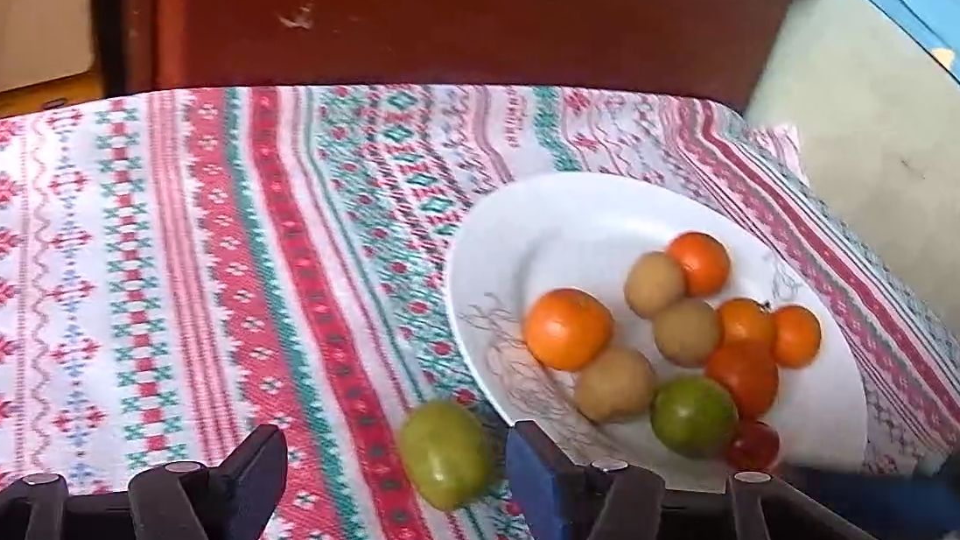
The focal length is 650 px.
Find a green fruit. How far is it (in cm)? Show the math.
Position in the image: (447, 454)
Endpoints: (424, 404), (477, 501)
Span in the image = √((477 − 424)² + (501 − 404)²) = 111 px
True span ≈ 3.5 cm
Distance = focal length × true span / span in the image = 650 × 3.5 / 111 = 20.5 cm
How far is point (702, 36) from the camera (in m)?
0.393
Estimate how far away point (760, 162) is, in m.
0.414
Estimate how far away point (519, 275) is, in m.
0.272
